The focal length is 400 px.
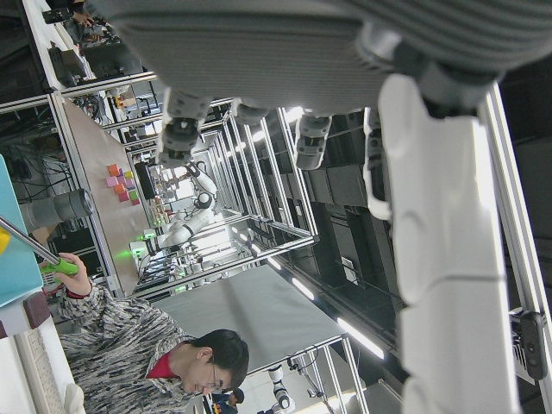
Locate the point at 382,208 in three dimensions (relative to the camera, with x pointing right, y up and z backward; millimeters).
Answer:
(46, -1, -173)

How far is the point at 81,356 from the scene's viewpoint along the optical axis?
4.716ft

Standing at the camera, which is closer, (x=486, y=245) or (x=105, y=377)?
(x=486, y=245)

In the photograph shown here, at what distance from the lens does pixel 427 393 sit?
10.1 cm

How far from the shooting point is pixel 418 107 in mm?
82

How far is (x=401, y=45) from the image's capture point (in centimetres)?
7.8

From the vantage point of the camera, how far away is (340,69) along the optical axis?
93 millimetres

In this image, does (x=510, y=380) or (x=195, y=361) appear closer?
(x=510, y=380)

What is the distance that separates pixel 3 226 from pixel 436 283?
93.4cm

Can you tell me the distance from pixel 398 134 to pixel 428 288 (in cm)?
3.5

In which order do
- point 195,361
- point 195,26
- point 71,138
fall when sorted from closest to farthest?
point 195,26 < point 195,361 < point 71,138

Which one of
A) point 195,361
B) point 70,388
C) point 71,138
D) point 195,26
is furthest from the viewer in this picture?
point 71,138

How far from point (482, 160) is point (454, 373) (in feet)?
0.168

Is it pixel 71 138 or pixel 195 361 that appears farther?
pixel 71 138

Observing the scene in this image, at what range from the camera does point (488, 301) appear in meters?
0.083

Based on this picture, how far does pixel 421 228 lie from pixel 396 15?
0.143 feet

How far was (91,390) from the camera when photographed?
1395 mm

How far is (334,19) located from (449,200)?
0.143 ft

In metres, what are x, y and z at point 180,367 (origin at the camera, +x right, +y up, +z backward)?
(-0.330, -0.555, -1.360)

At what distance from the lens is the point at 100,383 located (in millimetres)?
1403

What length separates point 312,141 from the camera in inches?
8.67

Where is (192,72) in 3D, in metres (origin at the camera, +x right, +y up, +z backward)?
(-0.021, 0.033, -0.098)

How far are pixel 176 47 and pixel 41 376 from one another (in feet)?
3.705
